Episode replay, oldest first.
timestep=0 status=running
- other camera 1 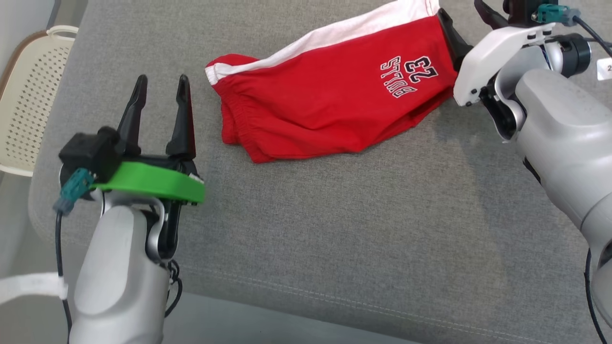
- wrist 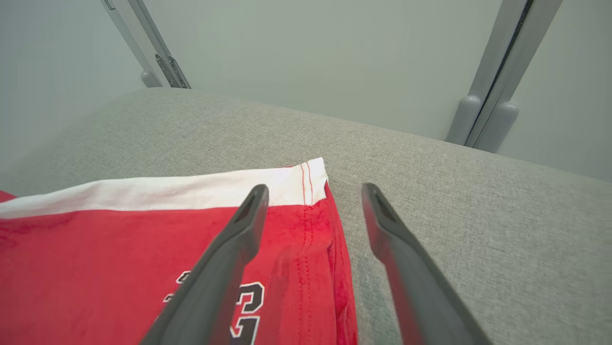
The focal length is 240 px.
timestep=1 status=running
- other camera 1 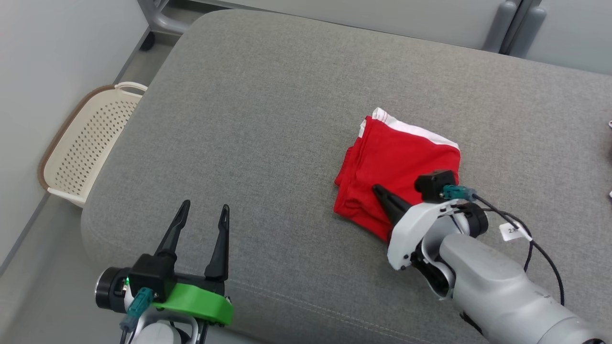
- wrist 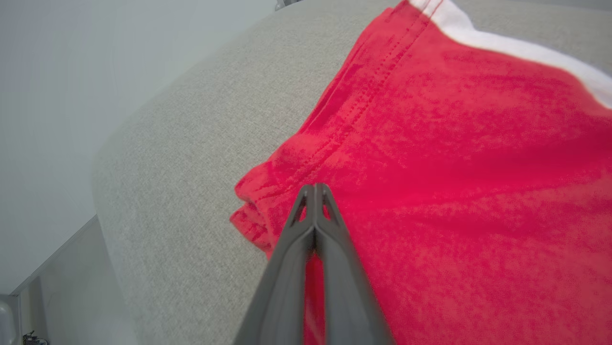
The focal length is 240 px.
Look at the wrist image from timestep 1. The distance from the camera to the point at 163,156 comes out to 0.258 metres.
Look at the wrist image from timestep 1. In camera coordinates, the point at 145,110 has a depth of 0.355 metres.
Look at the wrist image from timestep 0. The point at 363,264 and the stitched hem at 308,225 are 0.043 metres apart.
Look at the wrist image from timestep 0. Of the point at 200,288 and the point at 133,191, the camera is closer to the point at 200,288.
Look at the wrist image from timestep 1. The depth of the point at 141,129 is 0.318 metres.
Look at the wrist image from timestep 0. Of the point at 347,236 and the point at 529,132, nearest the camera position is the point at 347,236.
